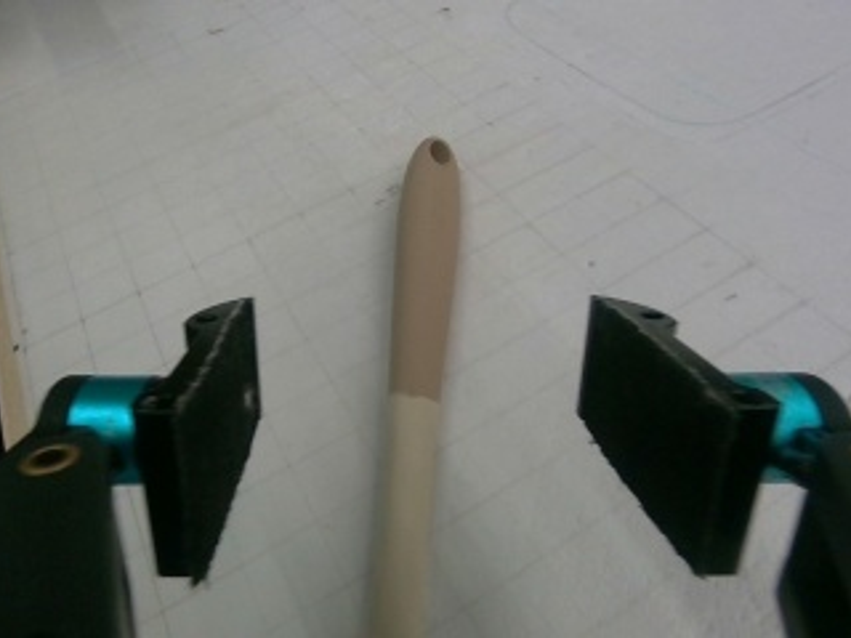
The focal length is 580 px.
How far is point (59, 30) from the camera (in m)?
0.381
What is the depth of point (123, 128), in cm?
29.7
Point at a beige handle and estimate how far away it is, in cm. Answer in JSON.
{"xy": [429, 195], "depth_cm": 21.3}
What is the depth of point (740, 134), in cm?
22.8
